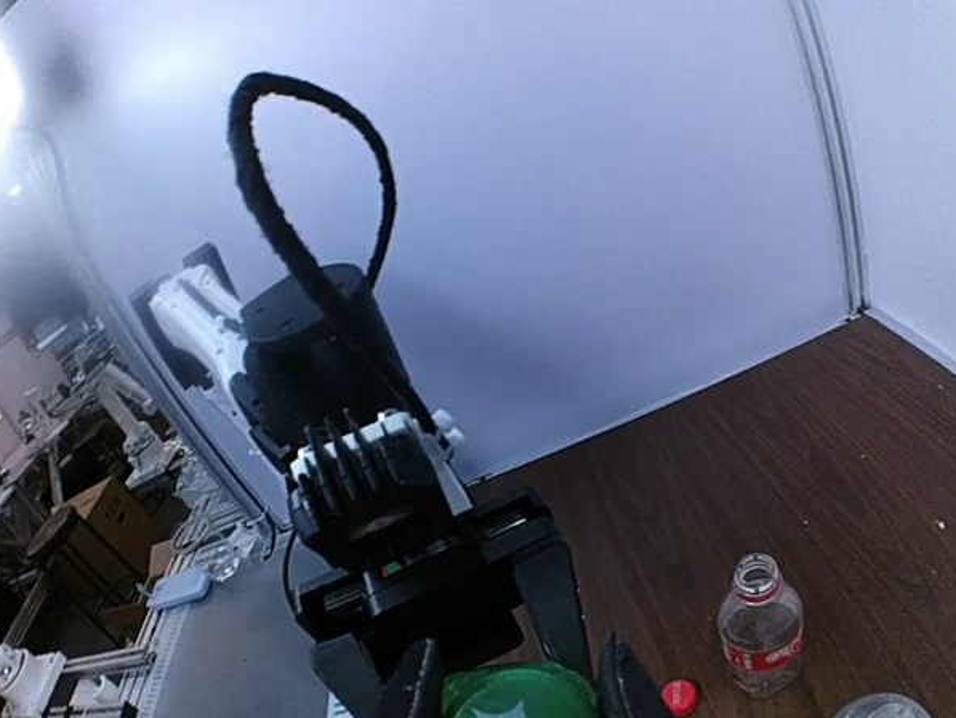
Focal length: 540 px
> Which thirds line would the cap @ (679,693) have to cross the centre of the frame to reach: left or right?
left
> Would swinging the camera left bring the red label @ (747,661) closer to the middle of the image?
no
